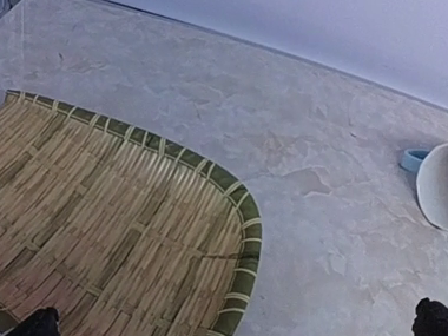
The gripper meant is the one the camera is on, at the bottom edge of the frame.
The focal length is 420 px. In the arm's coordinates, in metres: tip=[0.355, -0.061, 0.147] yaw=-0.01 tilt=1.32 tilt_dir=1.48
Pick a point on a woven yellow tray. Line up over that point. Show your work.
Woven yellow tray: pixel (67, 209)
Going straight down, the gripper lands: below the picture
Offset right in the picture ≈ -0.070 m
Offset up in the picture ≈ 0.117 m
Picture right, in the arm's axes = (cos(yaw), sin(yaw)) = (cos(-0.01), sin(-0.01)) = (1.000, -0.010)
Picture up, in the arm's axes = (-sin(yaw), cos(yaw)) = (0.010, 1.000)
Move = offset right × picture right + offset up × picture up = -0.070 × (1.000, -0.010) + 0.117 × (0.010, 1.000) = (-0.069, 0.118) m
Target = tip + move = (0.355, -0.061) + (-0.069, 0.118) = (0.286, 0.057) m
Length of the move = √((-0.069)² + 0.118²) = 0.137 m
Lined up before the move (within 0.02 m)? 0.137 ≥ 0.02, so no
